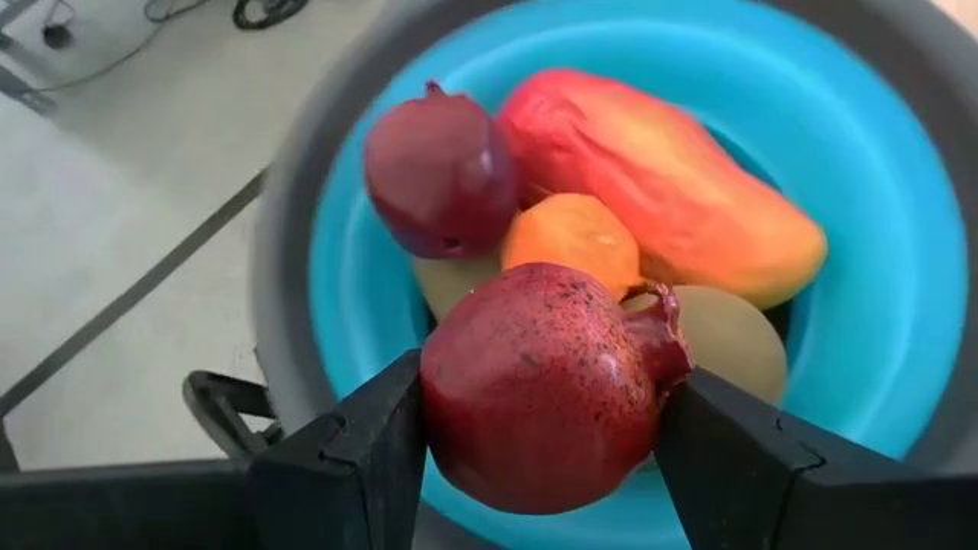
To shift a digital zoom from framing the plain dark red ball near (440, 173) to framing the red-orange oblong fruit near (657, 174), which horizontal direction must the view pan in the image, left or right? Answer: right
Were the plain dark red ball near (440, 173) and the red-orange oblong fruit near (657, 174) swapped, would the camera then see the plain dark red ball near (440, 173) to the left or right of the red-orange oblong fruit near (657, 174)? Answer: right
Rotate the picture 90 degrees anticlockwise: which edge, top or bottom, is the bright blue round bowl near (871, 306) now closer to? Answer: top
